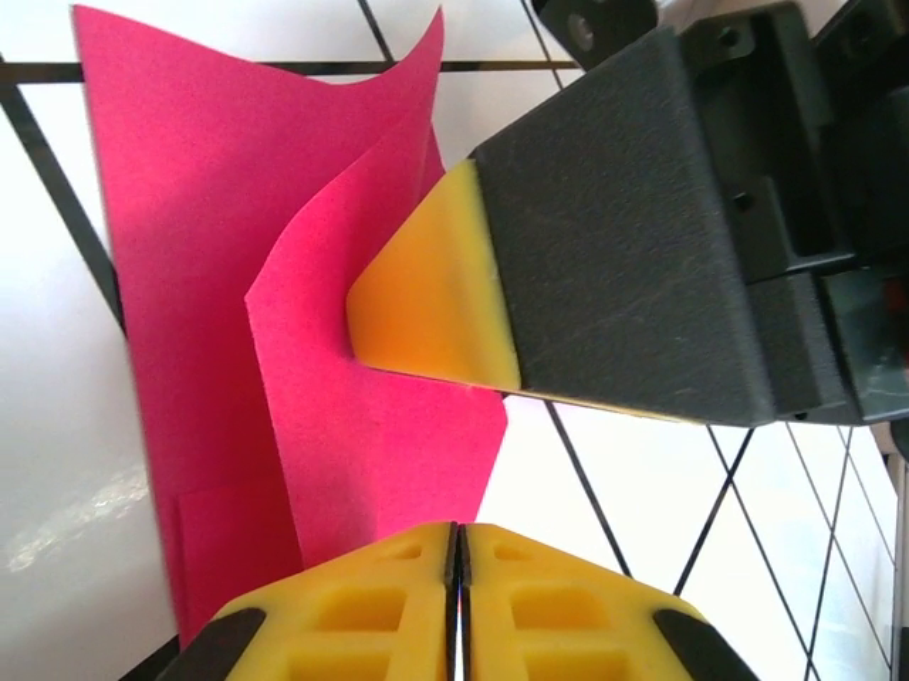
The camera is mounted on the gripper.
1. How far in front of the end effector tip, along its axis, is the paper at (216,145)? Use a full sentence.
The gripper's remaining advance to be level with the paper at (216,145) is 5.7 centimeters.
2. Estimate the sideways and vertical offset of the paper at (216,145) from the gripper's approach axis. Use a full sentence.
In gripper coordinates, pointing the fingers straight at the paper at (216,145) calls for a shift of 5.2 centimeters left and 5.7 centimeters up.
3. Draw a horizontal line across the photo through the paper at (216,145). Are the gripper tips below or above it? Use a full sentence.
In the photo, the gripper tips are below the paper at (216,145).
